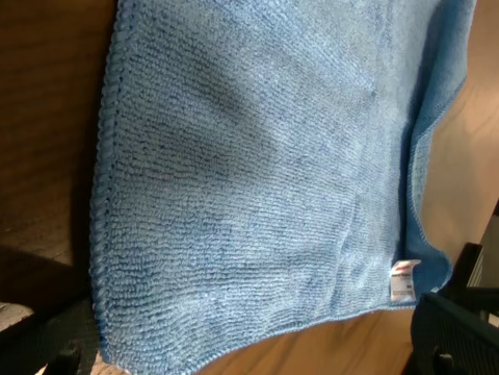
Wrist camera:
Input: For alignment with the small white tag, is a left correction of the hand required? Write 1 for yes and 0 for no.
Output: 0
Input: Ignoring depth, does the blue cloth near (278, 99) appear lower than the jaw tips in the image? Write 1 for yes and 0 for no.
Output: 0
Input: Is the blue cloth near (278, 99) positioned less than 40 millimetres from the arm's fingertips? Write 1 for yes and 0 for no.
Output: 0
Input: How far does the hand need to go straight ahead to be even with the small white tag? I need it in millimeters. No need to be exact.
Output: 130 millimetres
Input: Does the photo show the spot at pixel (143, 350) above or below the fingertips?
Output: below
